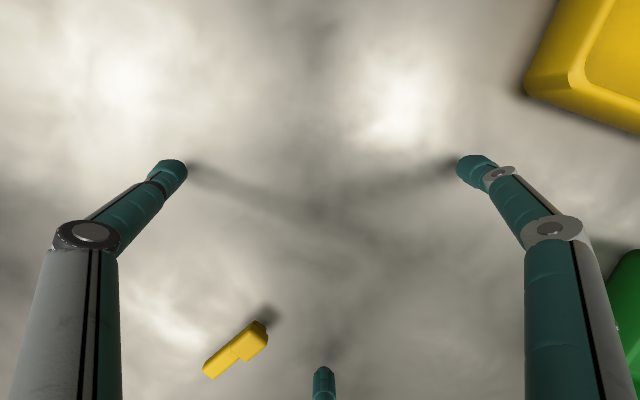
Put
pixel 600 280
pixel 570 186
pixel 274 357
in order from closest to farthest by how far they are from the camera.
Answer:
pixel 600 280 → pixel 570 186 → pixel 274 357

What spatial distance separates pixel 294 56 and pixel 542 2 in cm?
13.5

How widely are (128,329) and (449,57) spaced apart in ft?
0.899

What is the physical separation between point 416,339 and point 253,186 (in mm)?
159

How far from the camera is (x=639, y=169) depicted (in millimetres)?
174

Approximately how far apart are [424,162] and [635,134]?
12.0 centimetres

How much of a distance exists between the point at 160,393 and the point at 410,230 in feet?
0.738

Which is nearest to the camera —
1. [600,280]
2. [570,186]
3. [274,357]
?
[600,280]

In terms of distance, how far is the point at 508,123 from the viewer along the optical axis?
6.57 inches

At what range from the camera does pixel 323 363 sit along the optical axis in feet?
0.693

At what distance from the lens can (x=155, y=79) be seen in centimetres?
16.0

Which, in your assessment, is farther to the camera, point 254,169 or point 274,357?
point 274,357

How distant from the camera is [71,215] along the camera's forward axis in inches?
7.10

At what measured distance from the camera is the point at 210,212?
7.09 inches

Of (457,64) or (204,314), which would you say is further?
(204,314)

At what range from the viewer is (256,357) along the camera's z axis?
0.209 m

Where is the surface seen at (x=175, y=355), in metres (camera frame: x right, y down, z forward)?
(-0.106, 0.114, 0.209)

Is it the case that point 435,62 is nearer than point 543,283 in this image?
No

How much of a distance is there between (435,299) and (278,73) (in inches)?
7.03

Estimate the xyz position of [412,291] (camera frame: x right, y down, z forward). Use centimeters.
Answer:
(6.4, 6.3, 19.6)

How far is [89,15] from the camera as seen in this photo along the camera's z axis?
15.1cm

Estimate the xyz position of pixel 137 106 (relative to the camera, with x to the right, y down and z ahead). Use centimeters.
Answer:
(-10.5, -5.4, 16.3)

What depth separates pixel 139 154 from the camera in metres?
0.171
